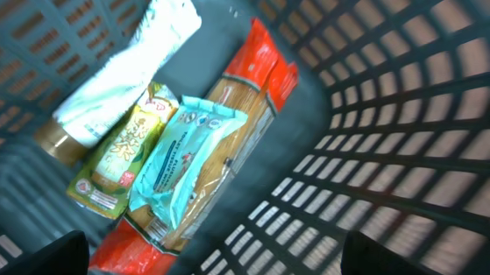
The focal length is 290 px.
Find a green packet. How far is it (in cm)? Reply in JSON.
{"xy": [102, 180], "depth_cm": 26.1}
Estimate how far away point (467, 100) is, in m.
0.19
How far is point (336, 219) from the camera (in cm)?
21.1
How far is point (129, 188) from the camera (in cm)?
27.3
